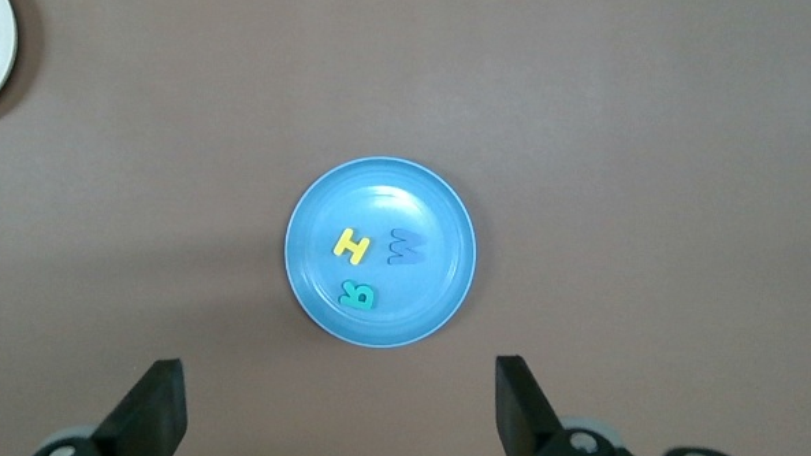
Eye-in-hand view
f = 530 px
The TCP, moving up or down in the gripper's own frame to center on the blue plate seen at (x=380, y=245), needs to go 6cm down.
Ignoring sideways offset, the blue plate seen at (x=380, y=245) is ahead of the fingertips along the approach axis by 39cm.
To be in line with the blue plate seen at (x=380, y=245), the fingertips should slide 2cm to the right.
